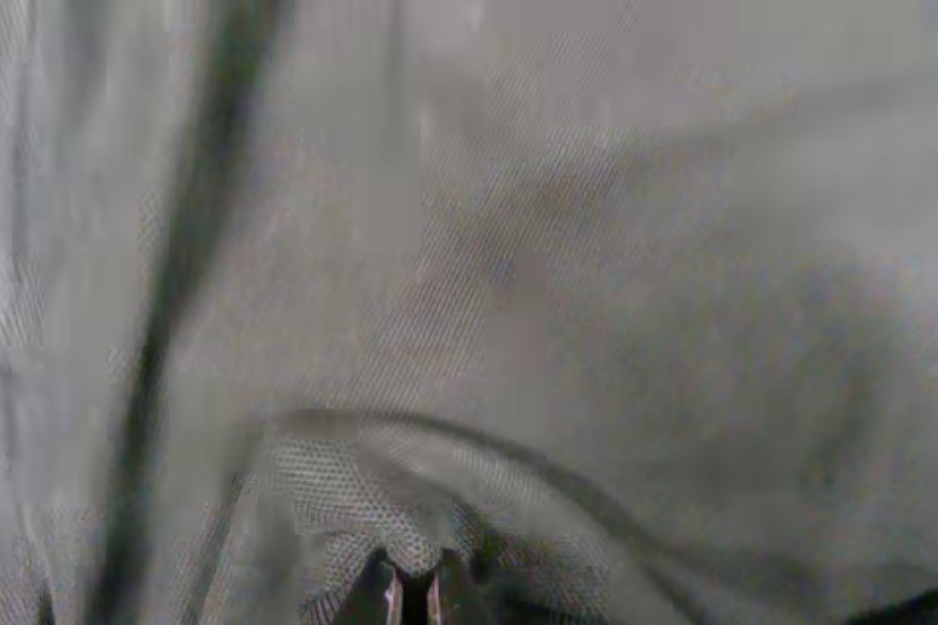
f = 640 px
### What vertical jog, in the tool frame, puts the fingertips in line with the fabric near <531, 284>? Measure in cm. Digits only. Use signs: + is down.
-3.1

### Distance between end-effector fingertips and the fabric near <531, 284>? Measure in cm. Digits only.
5.8

